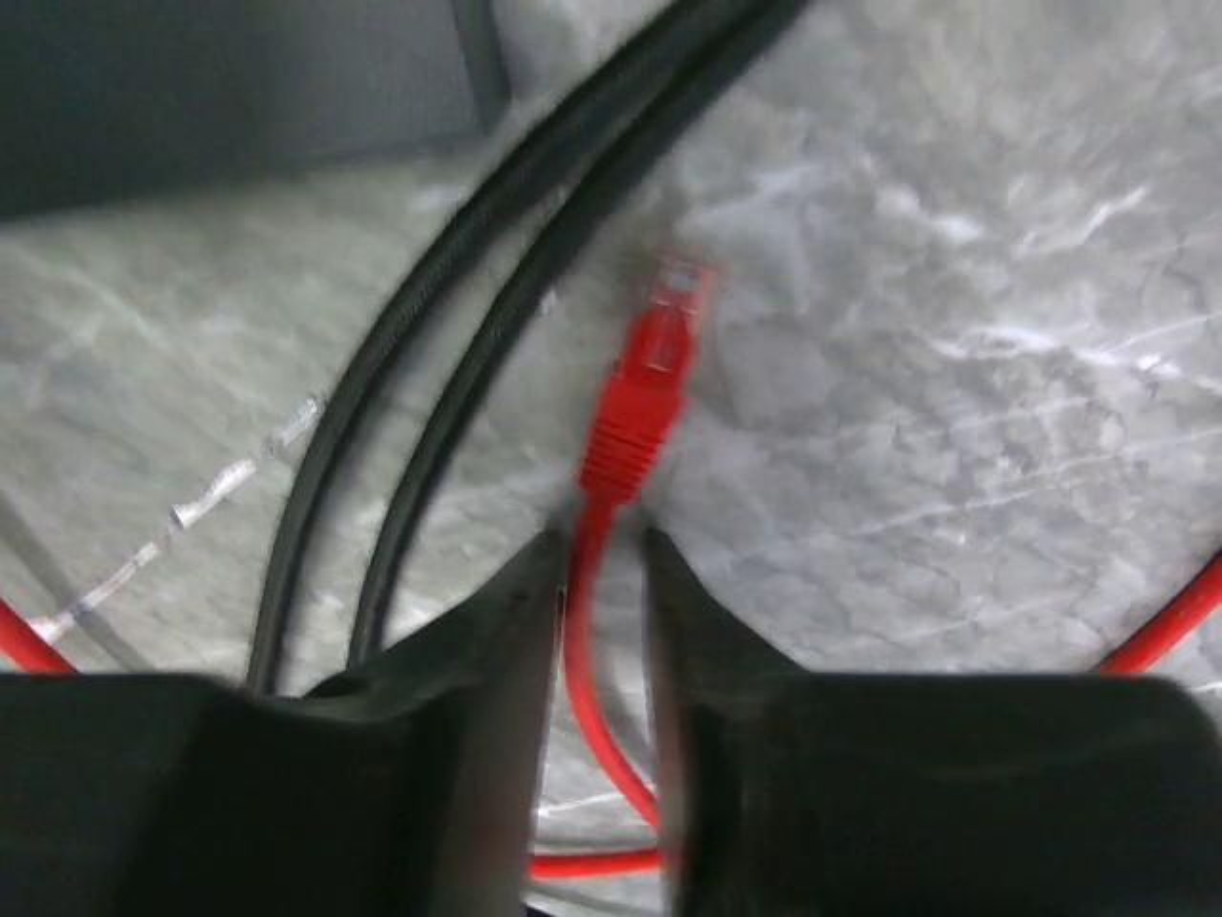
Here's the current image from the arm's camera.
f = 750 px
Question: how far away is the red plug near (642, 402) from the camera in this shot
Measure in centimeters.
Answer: Roughly 12 centimeters.

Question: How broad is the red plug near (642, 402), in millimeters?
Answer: Roughly 12 millimeters.

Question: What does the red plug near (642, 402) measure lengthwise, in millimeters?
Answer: Roughly 45 millimeters.

